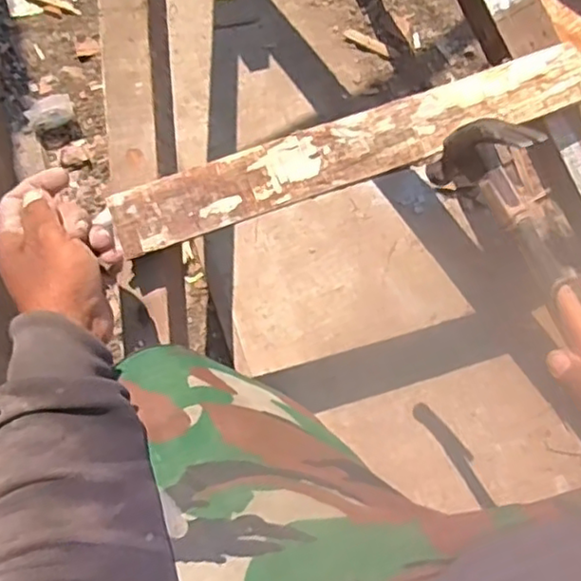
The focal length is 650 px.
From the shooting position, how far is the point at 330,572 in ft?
1.408

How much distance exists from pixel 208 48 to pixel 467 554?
93.4cm

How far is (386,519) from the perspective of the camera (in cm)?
46.4

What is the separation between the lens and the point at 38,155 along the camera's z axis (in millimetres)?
1073

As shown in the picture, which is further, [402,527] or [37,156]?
[37,156]

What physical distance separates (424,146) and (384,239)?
0.402m

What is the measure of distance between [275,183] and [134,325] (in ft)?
0.611

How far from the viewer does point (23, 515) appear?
1.224 ft

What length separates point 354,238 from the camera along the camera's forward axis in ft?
3.182

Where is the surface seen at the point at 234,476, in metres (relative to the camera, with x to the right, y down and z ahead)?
(-0.038, 0.126, 0.446)

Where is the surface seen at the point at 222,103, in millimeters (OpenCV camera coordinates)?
(-113, -311, 1079)

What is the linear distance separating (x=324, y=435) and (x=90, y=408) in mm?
181

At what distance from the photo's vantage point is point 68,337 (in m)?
0.436

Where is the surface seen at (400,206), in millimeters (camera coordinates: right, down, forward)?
(169, -129, 1000)

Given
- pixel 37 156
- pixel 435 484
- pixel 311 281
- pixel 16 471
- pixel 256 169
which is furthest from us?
pixel 37 156

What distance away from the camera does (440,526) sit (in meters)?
0.467

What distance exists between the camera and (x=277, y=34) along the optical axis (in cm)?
113.2

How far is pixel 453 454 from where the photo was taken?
0.849m

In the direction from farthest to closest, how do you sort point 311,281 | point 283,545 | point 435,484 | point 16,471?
point 311,281
point 435,484
point 283,545
point 16,471

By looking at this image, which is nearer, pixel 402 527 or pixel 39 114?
pixel 402 527

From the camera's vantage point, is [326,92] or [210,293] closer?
[210,293]

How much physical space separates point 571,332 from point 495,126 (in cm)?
16.0

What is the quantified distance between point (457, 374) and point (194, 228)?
47.7 centimetres
